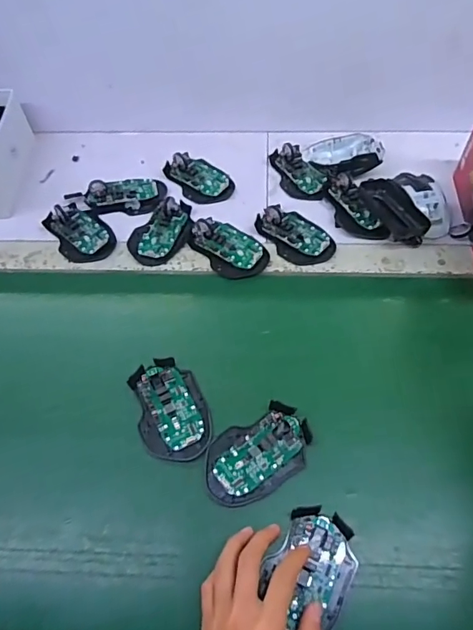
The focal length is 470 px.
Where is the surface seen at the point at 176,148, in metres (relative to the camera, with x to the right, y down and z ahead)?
(-0.098, -0.271, 0.759)

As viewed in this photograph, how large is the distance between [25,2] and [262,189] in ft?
1.354

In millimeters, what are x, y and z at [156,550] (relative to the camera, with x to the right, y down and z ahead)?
(-74, 220, 434)

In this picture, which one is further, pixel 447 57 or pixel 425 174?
pixel 447 57

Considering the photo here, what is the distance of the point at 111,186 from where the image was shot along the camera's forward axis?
0.683m

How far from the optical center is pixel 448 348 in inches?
22.93

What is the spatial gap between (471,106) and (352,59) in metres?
0.215

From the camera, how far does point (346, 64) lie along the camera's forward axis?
79.4cm

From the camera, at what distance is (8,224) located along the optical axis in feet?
2.177

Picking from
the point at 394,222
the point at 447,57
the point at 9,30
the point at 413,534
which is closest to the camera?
the point at 413,534

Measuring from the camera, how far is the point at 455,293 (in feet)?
1.901

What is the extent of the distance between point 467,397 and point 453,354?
53 mm

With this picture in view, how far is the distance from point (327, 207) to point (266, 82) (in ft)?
0.959

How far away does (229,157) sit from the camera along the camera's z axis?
2.422 feet

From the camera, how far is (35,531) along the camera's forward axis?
44.3 centimetres

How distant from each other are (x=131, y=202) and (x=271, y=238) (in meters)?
0.212

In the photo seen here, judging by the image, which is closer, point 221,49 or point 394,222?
point 394,222

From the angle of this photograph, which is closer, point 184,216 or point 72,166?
point 184,216

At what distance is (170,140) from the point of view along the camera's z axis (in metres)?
0.770

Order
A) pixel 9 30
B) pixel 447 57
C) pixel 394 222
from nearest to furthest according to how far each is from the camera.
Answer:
1. pixel 394 222
2. pixel 9 30
3. pixel 447 57

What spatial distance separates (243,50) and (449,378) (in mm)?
607

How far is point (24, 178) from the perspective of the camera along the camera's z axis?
71.7 cm

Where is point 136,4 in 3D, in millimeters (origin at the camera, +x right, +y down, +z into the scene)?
(-145, -451, 676)
